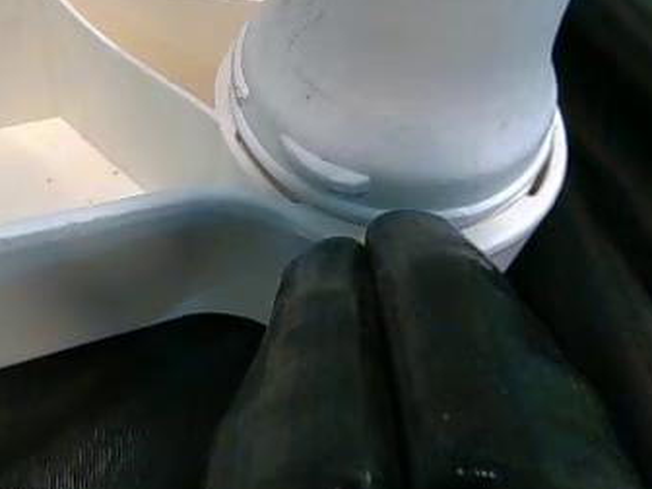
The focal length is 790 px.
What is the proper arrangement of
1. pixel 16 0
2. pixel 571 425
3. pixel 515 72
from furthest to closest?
pixel 16 0 > pixel 515 72 > pixel 571 425

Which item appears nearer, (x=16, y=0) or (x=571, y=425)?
(x=571, y=425)

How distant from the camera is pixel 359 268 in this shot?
0.079 m

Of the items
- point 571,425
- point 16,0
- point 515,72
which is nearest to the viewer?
point 571,425

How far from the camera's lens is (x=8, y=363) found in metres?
0.118

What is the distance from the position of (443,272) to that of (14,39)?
10.7 centimetres

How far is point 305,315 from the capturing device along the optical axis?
7.2 cm

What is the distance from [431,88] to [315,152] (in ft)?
0.054

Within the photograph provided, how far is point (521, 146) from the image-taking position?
0.102 meters

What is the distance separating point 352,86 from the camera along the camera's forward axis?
0.308 feet

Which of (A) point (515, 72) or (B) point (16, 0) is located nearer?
(A) point (515, 72)

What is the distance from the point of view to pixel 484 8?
85 millimetres

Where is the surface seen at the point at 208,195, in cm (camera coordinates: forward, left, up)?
(10.1, 1.5, 0.7)

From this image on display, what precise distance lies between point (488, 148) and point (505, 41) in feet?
0.048

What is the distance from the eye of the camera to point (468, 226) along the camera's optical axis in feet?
0.344

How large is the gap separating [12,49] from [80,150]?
0.076ft

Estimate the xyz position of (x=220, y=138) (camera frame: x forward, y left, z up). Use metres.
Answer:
(0.111, 0.015, 0.015)

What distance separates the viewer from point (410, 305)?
0.227ft

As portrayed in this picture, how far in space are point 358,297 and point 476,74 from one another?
0.035 meters

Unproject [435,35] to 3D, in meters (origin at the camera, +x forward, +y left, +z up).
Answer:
(0.088, -0.012, 0.024)

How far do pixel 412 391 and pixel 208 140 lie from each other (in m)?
0.063

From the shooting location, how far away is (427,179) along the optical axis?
0.097 meters
